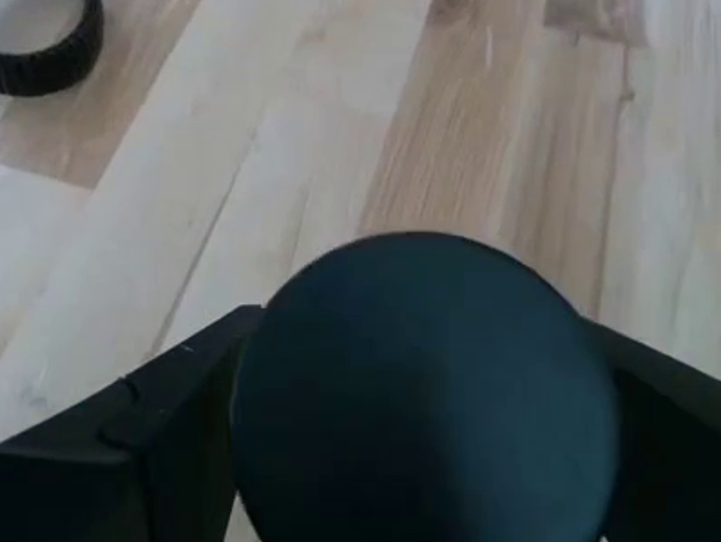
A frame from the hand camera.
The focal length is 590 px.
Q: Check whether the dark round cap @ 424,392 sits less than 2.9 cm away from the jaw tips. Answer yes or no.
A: no
